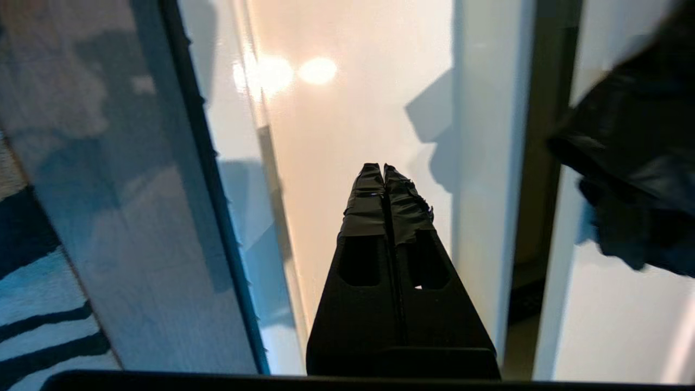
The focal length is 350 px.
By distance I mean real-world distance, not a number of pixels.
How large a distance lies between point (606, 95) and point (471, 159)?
0.121 m

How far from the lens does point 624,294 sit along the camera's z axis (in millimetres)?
262

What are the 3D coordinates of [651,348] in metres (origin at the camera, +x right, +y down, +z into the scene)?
(0.275, 0.139, 0.316)

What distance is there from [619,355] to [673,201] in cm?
21.0

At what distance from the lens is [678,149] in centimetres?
15.9

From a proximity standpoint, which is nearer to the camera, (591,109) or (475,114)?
(591,109)

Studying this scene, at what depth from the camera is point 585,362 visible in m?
0.281

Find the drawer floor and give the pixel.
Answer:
[336,125]

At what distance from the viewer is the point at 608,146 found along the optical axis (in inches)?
7.12

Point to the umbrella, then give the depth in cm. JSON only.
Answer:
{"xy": [635, 163], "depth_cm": 17.0}

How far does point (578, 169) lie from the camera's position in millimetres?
198

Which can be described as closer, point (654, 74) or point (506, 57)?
point (654, 74)

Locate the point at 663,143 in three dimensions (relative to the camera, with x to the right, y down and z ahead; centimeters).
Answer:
(14.9, -2.5, 16.4)

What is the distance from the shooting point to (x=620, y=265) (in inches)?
9.67

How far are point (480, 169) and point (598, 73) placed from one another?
0.114 m

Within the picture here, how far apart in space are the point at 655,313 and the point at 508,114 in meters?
0.219

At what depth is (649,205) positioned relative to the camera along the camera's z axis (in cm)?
17.0

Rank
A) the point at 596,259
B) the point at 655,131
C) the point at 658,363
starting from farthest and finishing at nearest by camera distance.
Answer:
the point at 658,363, the point at 596,259, the point at 655,131

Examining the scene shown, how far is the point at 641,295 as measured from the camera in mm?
273
